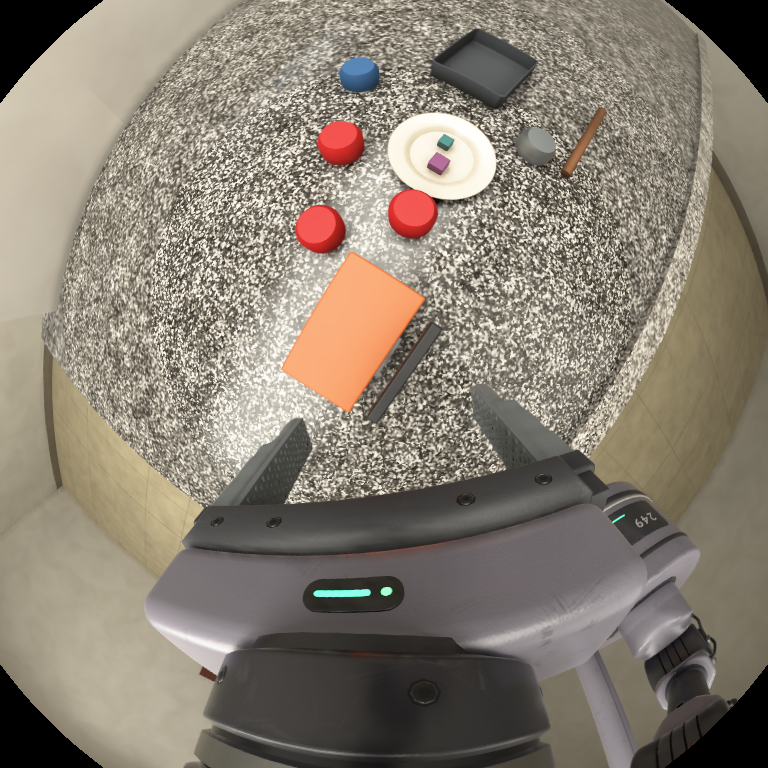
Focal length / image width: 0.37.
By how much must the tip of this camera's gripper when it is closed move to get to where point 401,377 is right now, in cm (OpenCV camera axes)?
(1.7, -3.0, 14.4)

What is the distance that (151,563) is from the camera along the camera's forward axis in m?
2.117

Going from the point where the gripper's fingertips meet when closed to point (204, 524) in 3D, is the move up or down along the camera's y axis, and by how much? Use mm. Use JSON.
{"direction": "down", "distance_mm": 20}

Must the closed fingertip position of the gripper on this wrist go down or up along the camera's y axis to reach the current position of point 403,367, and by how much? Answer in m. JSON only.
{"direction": "up", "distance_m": 0.042}

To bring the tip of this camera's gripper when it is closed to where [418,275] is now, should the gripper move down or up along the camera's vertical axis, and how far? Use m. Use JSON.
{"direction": "up", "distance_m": 0.183}

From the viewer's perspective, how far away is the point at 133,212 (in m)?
0.359

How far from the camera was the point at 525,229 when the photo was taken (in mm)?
373

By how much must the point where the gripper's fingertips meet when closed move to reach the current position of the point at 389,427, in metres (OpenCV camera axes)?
(0.006, 0.049, 0.284)

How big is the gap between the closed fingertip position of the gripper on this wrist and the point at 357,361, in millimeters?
187

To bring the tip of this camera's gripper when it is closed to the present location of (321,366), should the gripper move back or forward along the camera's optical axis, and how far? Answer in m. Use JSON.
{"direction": "forward", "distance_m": 0.179}

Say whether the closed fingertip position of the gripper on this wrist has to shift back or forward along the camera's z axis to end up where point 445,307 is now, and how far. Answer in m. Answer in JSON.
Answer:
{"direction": "forward", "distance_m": 0.229}

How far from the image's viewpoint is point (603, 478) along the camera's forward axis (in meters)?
1.604

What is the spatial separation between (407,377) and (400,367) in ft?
0.046

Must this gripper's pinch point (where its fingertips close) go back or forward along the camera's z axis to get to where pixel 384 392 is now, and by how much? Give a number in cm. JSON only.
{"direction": "forward", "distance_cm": 15.0}

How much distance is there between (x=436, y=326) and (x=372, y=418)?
13.2 cm

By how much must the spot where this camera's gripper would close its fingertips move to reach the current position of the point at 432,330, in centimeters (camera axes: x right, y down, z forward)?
(5.1, -8.3, 12.8)

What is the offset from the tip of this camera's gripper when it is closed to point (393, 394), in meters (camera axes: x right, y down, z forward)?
(0.008, -0.011, 0.150)

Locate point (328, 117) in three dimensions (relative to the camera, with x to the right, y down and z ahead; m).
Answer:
(-0.093, -0.445, 0.325)

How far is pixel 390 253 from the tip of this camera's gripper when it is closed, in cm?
30.1

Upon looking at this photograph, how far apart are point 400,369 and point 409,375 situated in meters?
0.012
